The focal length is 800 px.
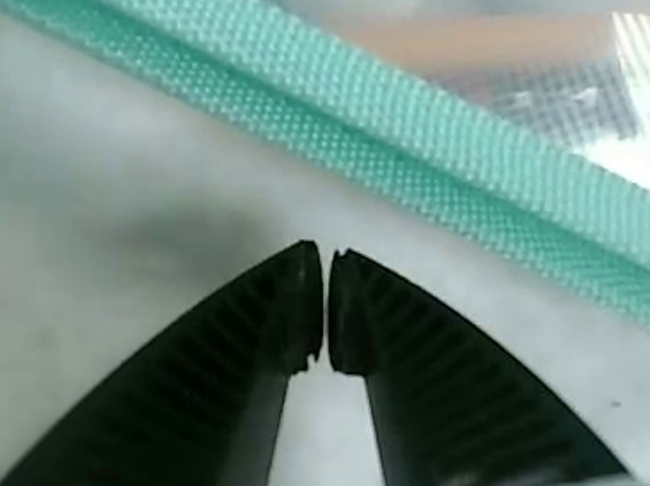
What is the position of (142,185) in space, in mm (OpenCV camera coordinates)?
(-35, -11, 156)

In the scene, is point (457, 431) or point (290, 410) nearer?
point (457, 431)

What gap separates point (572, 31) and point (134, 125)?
0.295 ft

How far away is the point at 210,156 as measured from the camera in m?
0.157

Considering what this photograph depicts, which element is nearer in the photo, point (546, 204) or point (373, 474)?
point (546, 204)

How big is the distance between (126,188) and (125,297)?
0.067 ft

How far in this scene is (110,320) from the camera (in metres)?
0.153

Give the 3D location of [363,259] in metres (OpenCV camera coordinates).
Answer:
(0.006, 0.003, 0.131)

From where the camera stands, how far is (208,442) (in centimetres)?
9.6

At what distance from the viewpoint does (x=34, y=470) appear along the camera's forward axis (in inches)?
3.58

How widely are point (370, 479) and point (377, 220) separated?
0.157 feet

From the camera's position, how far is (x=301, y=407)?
15.1cm

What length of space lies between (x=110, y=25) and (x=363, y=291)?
53 millimetres

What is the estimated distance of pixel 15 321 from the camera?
0.153 metres

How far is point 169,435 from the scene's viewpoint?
97mm

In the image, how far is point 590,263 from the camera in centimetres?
10.7

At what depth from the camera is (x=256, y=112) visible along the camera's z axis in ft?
0.360

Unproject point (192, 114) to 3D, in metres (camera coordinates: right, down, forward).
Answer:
(-0.026, -0.025, 0.158)

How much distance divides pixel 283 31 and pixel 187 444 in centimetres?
5.1

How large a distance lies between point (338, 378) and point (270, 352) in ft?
0.134

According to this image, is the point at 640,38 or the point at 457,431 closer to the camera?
the point at 457,431
